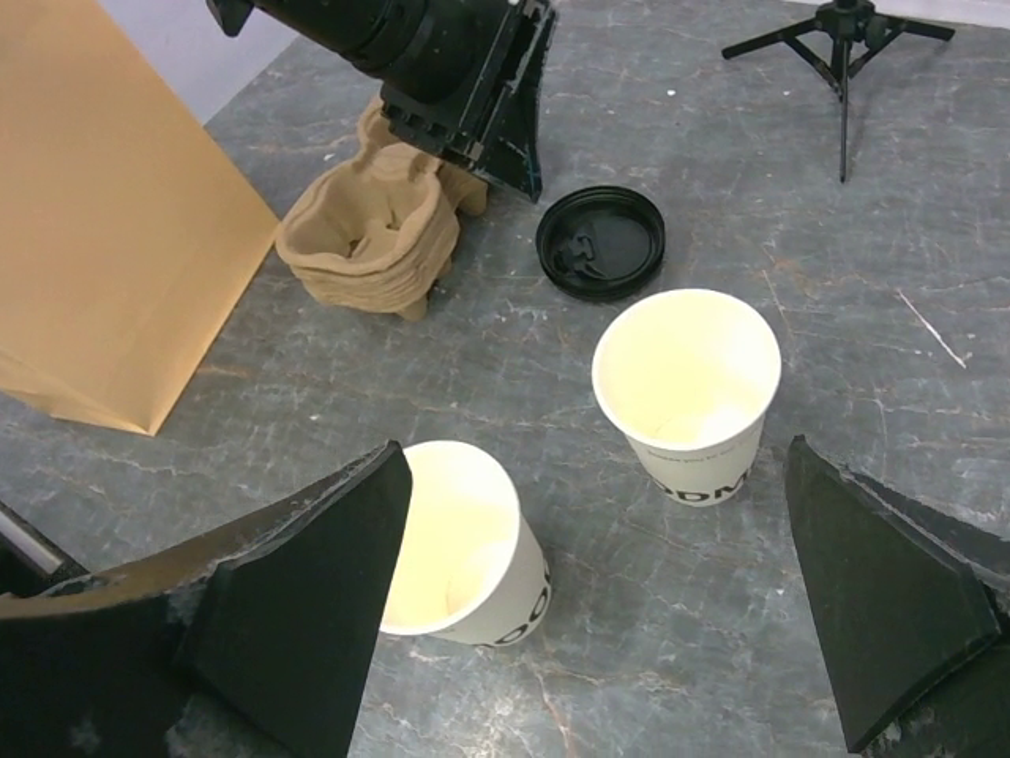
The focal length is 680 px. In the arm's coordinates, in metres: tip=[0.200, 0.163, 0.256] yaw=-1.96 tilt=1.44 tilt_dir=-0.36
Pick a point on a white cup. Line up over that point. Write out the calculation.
White cup: pixel (687, 362)
Where the gripper would land: (689, 659)
Gap right in the picture ≈ 0.013 m
Gap up in the picture ≈ 0.145 m
Picture right, in the arm's axes = (cos(yaw), sin(yaw)) = (cos(-1.96), sin(-1.96)) = (-0.379, -0.925)
Picture up, in the arm's axes = (-sin(yaw), cos(yaw)) = (0.925, -0.379)
Move = gap right × picture right + gap up × picture up = 0.013 × (-0.379, -0.925) + 0.145 × (0.925, -0.379) = (0.129, -0.067) m
Target = tip + move = (0.200, 0.163) + (0.129, -0.067) = (0.329, 0.096) m
Distance to move = √(0.129² + (-0.067)²) = 0.145 m
Lined up before moving (within 0.02 m)? 0.145 ≥ 0.02, so no
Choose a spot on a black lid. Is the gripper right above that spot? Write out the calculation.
Black lid: pixel (603, 229)
Where the gripper would land: (689, 659)
Gap right in the picture ≈ -0.042 m
Gap up in the picture ≈ 0.295 m
Picture right, in the arm's axes = (cos(yaw), sin(yaw)) = (cos(-1.96), sin(-1.96)) = (-0.379, -0.925)
Picture up, in the arm's axes = (-sin(yaw), cos(yaw)) = (0.925, -0.379)
Move = gap right × picture right + gap up × picture up = -0.042 × (-0.379, -0.925) + 0.295 × (0.925, -0.379) = (0.289, -0.073) m
Target = tip + move = (0.200, 0.163) + (0.289, -0.073) = (0.489, 0.090) m
Distance to move = √(0.289² + (-0.073)²) = 0.298 m
Lined up (within 0.02 m)? 0.298 ≥ 0.02, so no
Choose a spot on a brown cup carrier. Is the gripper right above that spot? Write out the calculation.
Brown cup carrier: pixel (366, 236)
Where the gripper would land: (689, 659)
Gap right in the picture ≈ -0.219 m
Gap up in the picture ≈ 0.298 m
Picture right, in the arm's axes = (cos(yaw), sin(yaw)) = (cos(-1.96), sin(-1.96)) = (-0.379, -0.925)
Picture up, in the arm's axes = (-sin(yaw), cos(yaw)) = (0.925, -0.379)
Move = gap right × picture right + gap up × picture up = -0.219 × (-0.379, -0.925) + 0.298 × (0.925, -0.379) = (0.359, 0.090) m
Target = tip + move = (0.200, 0.163) + (0.359, 0.090) = (0.559, 0.253) m
Distance to move = √(0.359² + 0.090²) = 0.370 m
Lined up (within 0.02 m)? 0.370 ≥ 0.02, so no
